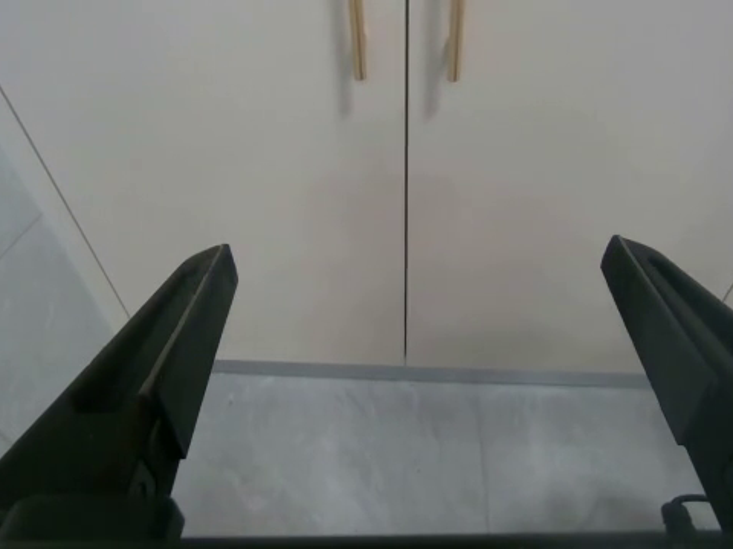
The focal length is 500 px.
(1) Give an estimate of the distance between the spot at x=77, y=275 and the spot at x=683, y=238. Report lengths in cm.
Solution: About 71.5cm
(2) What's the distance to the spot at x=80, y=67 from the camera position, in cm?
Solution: About 46.4cm
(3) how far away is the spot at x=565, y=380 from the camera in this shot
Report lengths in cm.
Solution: About 79.8cm
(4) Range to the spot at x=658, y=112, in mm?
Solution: About 437mm
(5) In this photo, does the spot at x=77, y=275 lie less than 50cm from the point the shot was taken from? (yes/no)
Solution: No
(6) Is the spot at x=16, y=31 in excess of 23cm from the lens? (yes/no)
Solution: Yes
